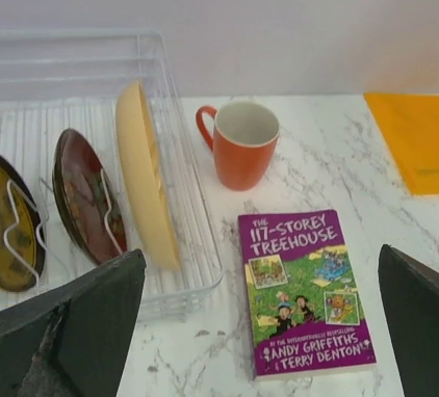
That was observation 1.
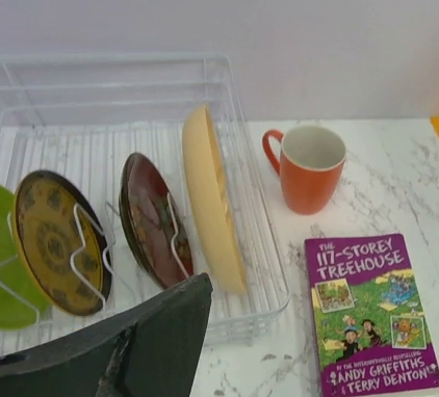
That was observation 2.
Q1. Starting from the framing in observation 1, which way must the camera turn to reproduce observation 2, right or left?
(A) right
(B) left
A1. B

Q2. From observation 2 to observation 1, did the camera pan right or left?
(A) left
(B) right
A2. B

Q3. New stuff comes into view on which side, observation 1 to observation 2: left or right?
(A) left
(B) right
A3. A

